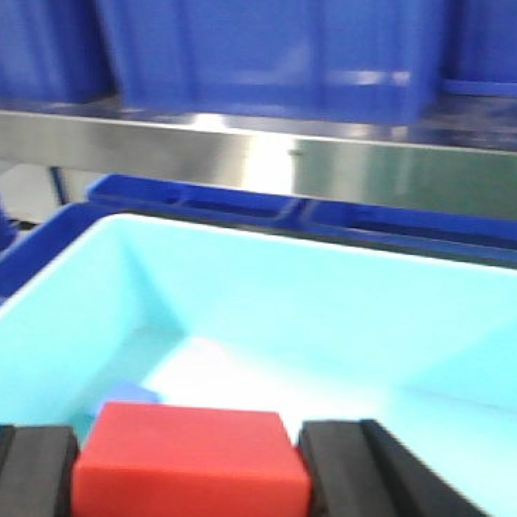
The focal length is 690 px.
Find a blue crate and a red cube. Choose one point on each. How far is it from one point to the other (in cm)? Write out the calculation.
Blue crate: pixel (286, 41), depth ≈ 64.1 cm
Red cube: pixel (192, 496), depth ≈ 9.8 cm
Difference across the image ≈ 26.6 cm
Depth difference = 64.1 - 9.8 = 54.3 cm
Total distance = √(difference across the image² + depth difference²) = √(26.6² + 54.3²) = 60.5 cm
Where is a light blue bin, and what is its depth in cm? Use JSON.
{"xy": [464, 355], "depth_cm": 44.6}
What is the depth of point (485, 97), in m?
0.68
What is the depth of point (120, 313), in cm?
53.1
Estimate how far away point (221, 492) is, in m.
0.10
